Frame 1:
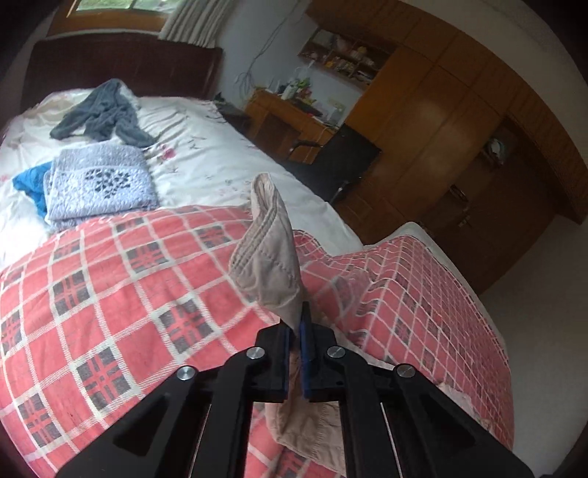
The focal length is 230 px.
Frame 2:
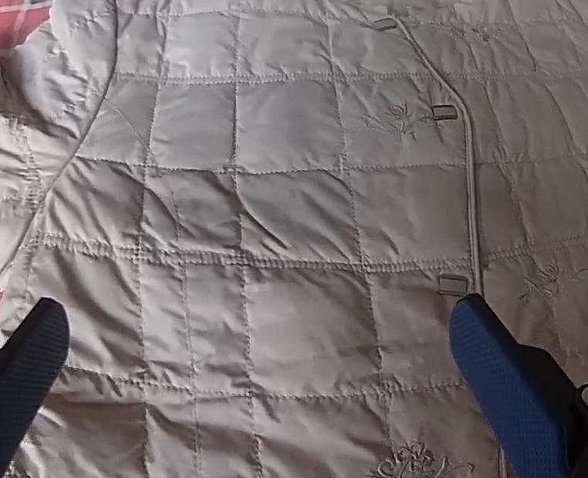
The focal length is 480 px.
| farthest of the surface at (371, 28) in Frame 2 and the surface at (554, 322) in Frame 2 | the surface at (371, 28) in Frame 2 |
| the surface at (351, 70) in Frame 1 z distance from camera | 2.02 metres |
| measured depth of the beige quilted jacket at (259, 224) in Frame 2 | 0.21 metres |
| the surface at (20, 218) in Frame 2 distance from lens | 0.21 metres |
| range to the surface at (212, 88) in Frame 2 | 0.25 metres |
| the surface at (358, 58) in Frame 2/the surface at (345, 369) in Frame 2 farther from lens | the surface at (358, 58) in Frame 2 |
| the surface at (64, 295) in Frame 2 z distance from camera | 0.19 metres |
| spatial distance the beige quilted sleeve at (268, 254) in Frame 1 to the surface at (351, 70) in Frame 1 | 2.98 metres |
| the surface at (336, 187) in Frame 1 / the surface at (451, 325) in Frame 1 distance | 1.28 metres |
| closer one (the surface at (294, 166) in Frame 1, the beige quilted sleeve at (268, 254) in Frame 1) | the beige quilted sleeve at (268, 254) in Frame 1 |
